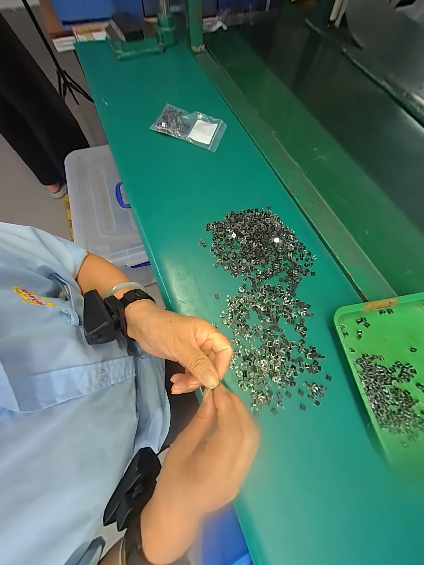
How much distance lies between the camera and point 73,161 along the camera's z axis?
2.795 ft

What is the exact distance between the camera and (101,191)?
2.752ft

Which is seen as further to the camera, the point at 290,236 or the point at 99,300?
the point at 290,236

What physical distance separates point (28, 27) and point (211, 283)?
6.789ft

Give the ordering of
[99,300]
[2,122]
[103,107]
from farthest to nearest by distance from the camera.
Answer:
[2,122] > [103,107] > [99,300]

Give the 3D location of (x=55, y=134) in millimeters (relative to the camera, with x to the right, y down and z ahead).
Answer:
(-764, -722, 917)

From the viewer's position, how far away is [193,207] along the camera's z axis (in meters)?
0.671

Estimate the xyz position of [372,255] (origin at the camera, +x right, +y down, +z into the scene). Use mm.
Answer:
(296, -50, 346)

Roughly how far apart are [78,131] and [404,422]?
1.500 metres

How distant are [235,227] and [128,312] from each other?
0.733ft

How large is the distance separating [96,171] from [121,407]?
0.964 m

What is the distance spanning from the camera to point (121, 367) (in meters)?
0.254

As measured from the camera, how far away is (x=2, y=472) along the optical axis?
0.423ft

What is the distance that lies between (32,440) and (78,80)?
6.866ft

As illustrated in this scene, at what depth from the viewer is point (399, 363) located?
0.268 meters

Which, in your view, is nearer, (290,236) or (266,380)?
(266,380)

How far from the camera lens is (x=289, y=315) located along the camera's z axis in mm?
293

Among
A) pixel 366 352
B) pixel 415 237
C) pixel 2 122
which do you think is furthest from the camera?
pixel 2 122

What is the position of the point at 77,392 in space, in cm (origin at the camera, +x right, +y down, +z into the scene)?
(-13.5, 11.1, 18.9)

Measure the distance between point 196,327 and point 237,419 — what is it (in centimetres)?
9.5

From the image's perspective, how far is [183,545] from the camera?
0.558 ft

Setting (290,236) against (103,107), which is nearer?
(290,236)

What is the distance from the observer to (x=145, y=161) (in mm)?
568
